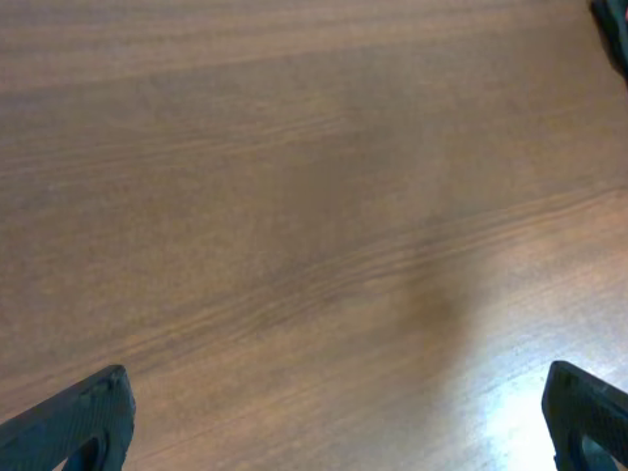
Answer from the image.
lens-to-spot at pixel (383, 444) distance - 14.8 inches
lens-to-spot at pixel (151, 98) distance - 16.7 inches
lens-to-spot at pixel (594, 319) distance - 18.3 inches
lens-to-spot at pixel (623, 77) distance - 24.1 inches
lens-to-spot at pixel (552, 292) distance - 18.3 inches
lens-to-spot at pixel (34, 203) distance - 14.7 inches
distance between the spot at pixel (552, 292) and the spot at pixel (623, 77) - 15.5 inches
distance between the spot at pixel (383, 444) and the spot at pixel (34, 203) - 14.5 inches
